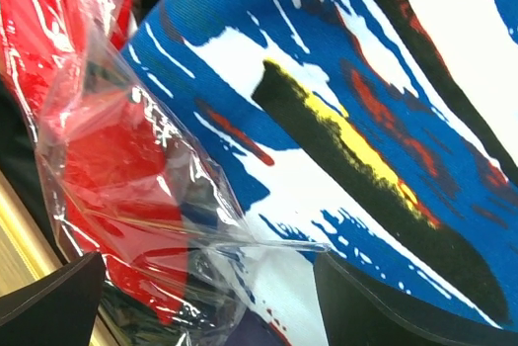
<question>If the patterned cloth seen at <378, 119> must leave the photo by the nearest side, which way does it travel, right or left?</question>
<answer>right</answer>
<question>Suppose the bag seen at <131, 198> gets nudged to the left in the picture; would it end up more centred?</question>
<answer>no</answer>
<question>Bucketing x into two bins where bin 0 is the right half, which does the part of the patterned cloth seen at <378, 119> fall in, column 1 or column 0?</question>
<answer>column 0</answer>
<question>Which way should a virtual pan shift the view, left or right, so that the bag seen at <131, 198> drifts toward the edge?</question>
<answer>right</answer>
